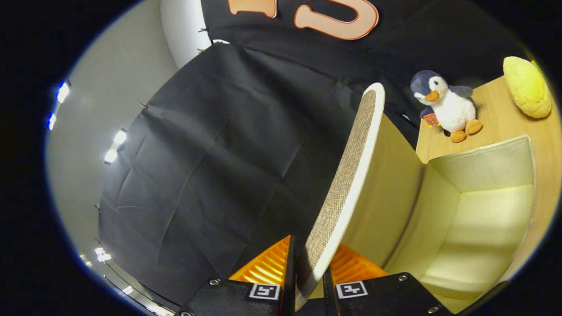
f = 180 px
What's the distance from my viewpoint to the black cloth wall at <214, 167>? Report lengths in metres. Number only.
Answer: 0.785
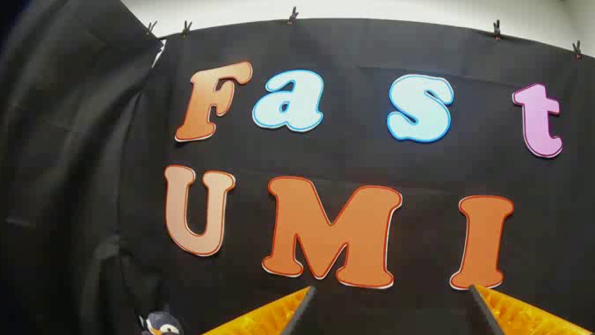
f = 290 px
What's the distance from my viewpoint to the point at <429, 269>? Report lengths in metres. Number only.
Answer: 0.650
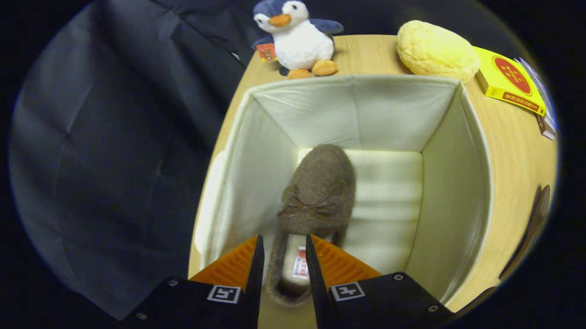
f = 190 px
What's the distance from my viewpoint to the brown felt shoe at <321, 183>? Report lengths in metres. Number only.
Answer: 0.213
